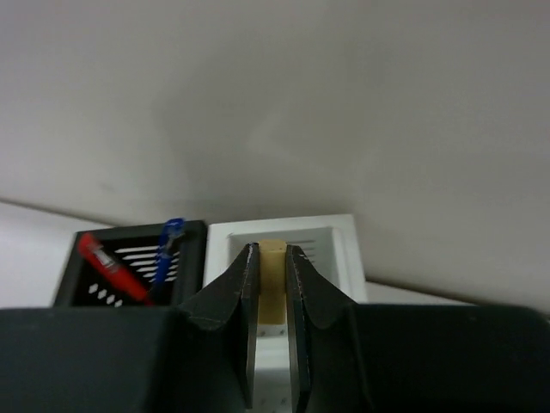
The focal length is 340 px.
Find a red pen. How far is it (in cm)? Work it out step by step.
Location: (115, 273)
Endpoints: (108, 279), (122, 265)
Size in the image = √((122 − 108)² + (279 − 265)²) = 20 px
Actual size ≈ 1.5 cm
Distance from the camera = focal length × actual size / size in the image = 340 × 1.5 / 20 = 25.5 cm
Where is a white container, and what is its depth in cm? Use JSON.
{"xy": [327, 237], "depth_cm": 25.3}
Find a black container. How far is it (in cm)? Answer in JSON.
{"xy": [82, 287], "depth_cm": 24.8}
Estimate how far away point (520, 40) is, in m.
0.14
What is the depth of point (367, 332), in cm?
3.3
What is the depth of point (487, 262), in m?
0.27
